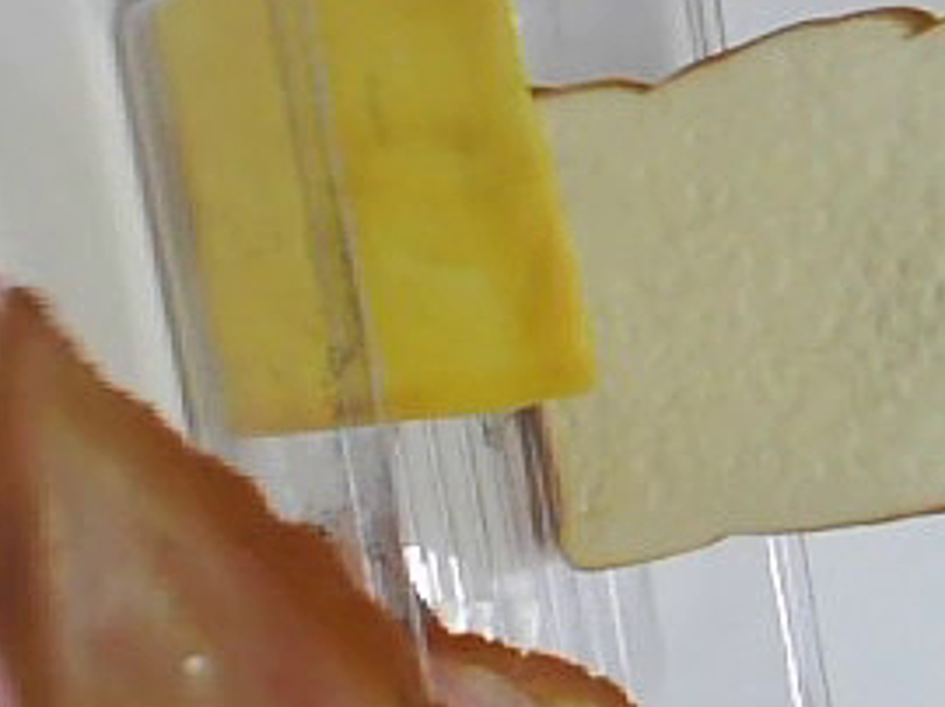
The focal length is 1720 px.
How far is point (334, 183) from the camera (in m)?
0.278
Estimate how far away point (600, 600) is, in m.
0.411
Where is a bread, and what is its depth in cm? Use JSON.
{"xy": [883, 278], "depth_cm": 34.5}
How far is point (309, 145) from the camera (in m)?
0.280
